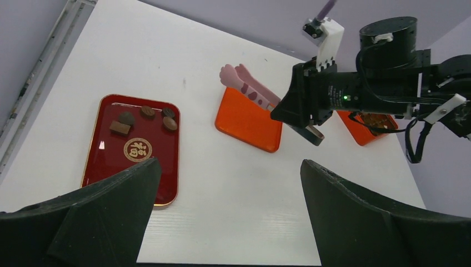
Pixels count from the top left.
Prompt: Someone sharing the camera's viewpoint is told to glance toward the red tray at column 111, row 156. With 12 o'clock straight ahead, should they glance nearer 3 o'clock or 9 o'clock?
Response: 9 o'clock

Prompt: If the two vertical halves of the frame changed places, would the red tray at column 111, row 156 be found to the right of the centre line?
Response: Yes

